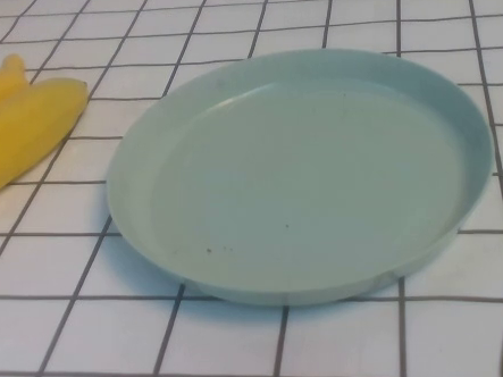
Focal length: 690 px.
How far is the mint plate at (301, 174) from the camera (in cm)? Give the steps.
Physical size ≈ 18.5 cm
Edges: (108, 192), (492, 163)
Apparent size = √((492 − 108)² + (192 − 163)²) = 385 px
Depth = focal length × physical size ÷ apparent size = 690 × 18.5 ÷ 385 = 33.2 cm
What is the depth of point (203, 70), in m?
0.452
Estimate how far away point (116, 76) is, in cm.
45.8
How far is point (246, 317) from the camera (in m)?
0.293
